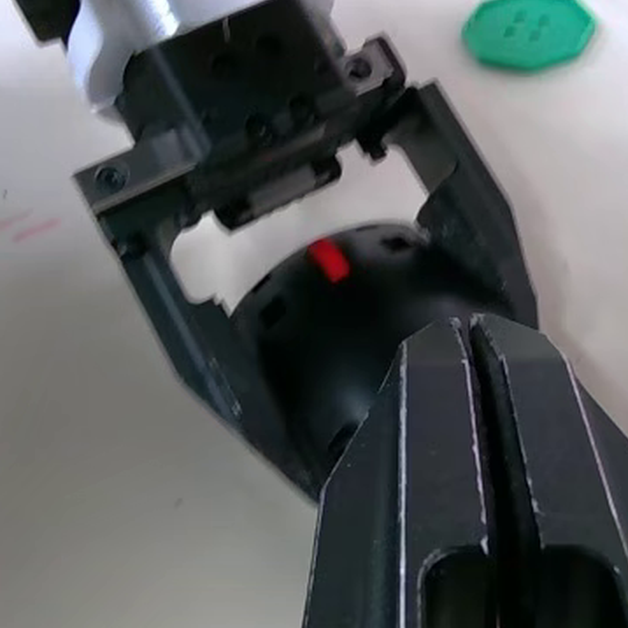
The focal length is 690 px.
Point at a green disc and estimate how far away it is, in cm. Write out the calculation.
Location: (528, 28)
Edge pixels: (465, 29), (595, 29)
Size in pixels = 595 - 465 = 130 px
True size ≈ 5.0 cm
Distance from the camera = focal length × true size / size in pixels = 690 × 5.0 / 130 = 26.5 cm
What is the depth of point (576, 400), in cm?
7.0
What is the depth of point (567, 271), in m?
0.203
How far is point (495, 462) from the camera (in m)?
0.067
